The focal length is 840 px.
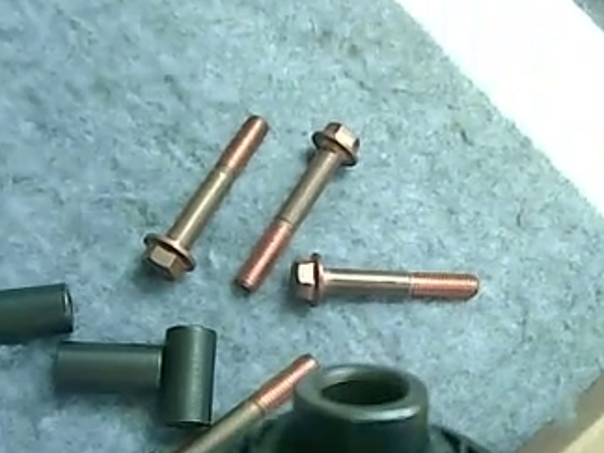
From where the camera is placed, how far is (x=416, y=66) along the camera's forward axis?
36.9 cm

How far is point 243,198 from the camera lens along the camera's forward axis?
1.106ft

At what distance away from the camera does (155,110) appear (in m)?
0.34

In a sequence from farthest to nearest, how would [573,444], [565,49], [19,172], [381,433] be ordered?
1. [565,49]
2. [19,172]
3. [573,444]
4. [381,433]

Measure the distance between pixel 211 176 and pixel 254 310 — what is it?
0.05 m

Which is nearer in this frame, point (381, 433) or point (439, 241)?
point (381, 433)

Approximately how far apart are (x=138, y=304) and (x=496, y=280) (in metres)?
0.14

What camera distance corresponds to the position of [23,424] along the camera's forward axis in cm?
30.0

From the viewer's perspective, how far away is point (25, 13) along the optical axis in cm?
34.8

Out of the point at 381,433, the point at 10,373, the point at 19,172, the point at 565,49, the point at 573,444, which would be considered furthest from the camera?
the point at 565,49

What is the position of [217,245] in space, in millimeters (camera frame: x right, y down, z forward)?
(-32, 7, 329)

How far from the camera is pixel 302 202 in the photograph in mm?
331

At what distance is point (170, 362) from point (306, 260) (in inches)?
2.67

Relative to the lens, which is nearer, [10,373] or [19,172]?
[10,373]

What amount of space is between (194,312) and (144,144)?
0.227 ft

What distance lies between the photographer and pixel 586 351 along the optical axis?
339mm

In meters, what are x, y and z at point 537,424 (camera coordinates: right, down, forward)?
(0.095, 0.079, 0.326)

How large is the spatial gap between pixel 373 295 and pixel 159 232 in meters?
0.09

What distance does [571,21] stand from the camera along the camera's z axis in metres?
0.39

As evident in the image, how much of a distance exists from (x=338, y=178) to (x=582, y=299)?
0.12 metres

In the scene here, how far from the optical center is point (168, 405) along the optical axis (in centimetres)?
29.5

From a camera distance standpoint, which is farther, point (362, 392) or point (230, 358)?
point (230, 358)

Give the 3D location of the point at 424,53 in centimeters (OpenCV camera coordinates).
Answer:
(5.4, -7.6, 37.2)
